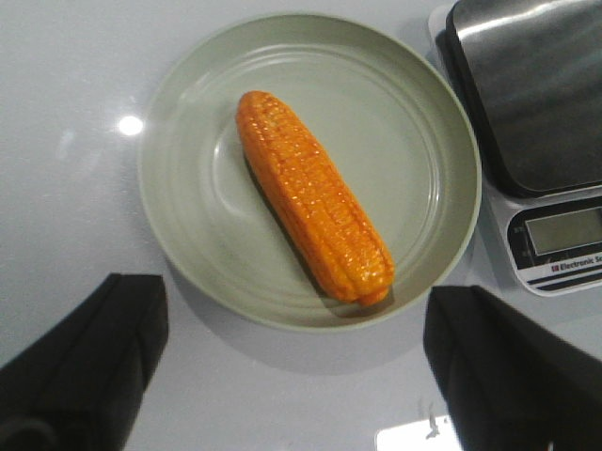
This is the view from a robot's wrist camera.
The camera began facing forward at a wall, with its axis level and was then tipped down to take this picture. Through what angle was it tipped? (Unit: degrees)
72°.
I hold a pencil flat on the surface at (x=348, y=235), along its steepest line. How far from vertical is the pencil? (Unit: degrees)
81°.
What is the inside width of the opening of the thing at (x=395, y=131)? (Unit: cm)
19.1 centimeters.
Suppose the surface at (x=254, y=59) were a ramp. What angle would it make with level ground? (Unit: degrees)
28°.
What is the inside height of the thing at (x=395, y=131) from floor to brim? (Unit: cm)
2.3 centimeters.
